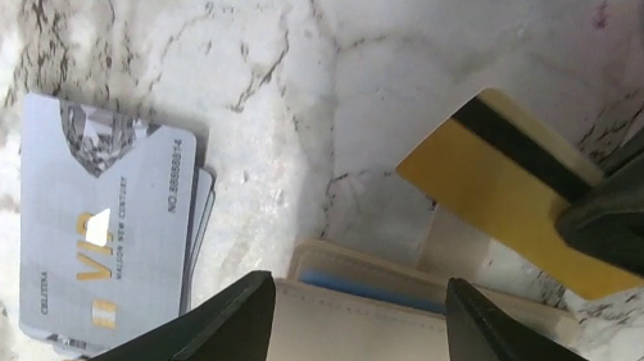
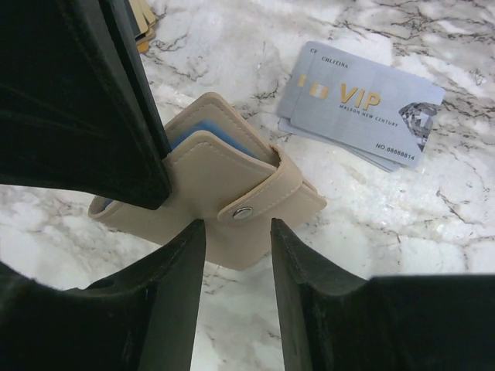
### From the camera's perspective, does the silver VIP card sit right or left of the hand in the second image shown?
Right.

